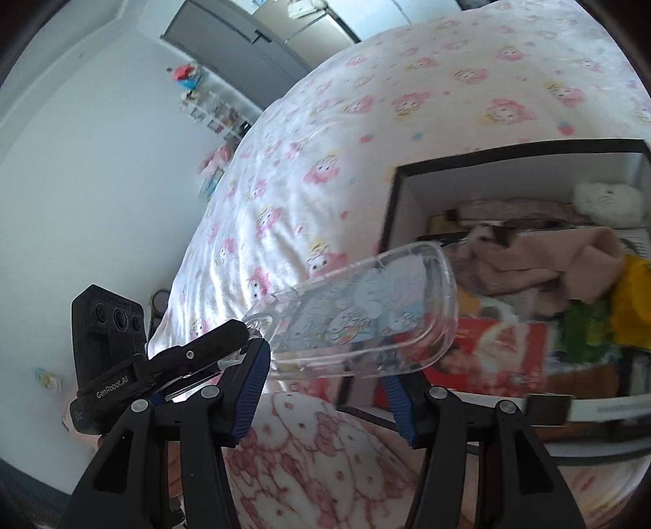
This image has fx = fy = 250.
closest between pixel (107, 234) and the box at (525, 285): the box at (525, 285)
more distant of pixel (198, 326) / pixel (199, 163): pixel (199, 163)
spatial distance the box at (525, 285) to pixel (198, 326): 60.2 cm
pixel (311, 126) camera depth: 61.9 cm
